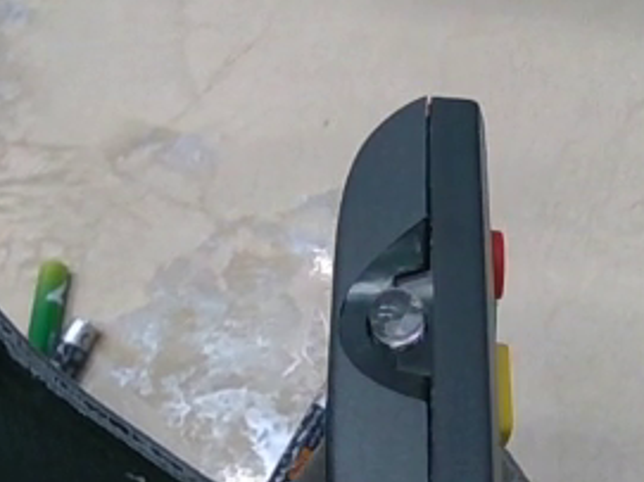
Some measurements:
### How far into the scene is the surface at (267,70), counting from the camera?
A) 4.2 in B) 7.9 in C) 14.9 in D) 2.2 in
C

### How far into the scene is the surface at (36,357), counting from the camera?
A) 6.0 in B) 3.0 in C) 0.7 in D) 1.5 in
A

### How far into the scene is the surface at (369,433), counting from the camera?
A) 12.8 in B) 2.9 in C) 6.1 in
B

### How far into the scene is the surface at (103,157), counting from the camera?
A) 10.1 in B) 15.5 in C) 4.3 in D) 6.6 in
B

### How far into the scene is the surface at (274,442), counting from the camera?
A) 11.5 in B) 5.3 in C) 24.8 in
A

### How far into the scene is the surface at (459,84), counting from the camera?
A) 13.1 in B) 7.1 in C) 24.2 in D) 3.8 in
A

